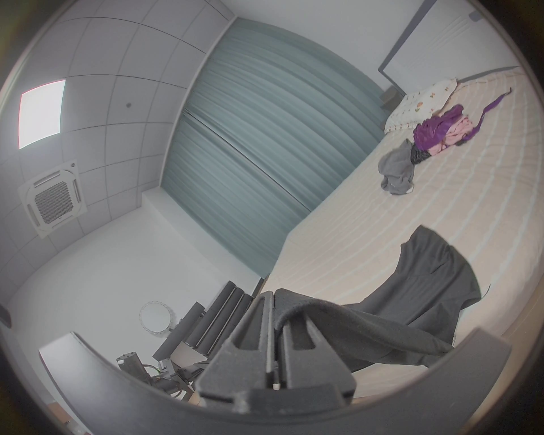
From the lens, the spot at 262,169 is about 6.1 feet away.
The range from the camera to the spot at 287,181 is 6.0 feet.
Looking through the camera, the spot at 302,109 is about 4.6 feet away.
Depth-wise, of the spot at 319,207 and the spot at 158,245, the nearer is the spot at 319,207.
